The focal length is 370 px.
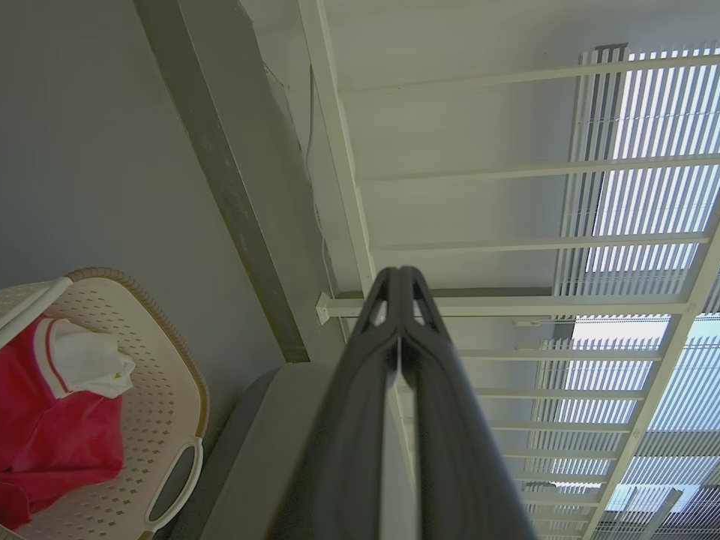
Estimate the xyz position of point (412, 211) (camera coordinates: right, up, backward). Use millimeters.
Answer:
(161, 178, -1100)

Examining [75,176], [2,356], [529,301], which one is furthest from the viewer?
[529,301]

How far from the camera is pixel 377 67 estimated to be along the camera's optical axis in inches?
33.35

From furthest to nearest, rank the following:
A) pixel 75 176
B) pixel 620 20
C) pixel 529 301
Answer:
1. pixel 529 301
2. pixel 620 20
3. pixel 75 176

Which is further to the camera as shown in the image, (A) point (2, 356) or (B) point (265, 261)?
(B) point (265, 261)

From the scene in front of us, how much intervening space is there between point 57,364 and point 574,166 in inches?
34.70

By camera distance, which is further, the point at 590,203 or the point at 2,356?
the point at 590,203

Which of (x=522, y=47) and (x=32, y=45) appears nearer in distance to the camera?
(x=32, y=45)

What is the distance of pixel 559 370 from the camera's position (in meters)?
1.11

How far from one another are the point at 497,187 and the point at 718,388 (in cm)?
106.8

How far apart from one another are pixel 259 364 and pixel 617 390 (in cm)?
109.7

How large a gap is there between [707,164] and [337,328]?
1059mm

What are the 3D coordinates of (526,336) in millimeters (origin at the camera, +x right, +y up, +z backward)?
(530, -212, -1137)

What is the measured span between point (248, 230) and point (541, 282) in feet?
2.82

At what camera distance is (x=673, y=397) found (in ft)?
3.91

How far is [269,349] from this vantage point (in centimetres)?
93.1

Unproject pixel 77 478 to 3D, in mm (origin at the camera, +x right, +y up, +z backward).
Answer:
(-292, -216, -385)

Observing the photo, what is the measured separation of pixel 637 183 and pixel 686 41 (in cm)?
31.8

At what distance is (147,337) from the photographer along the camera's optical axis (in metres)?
0.45

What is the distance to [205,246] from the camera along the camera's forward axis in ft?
2.35

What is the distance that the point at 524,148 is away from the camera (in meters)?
0.92

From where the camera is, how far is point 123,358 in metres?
0.43

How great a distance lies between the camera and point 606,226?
82.7 centimetres
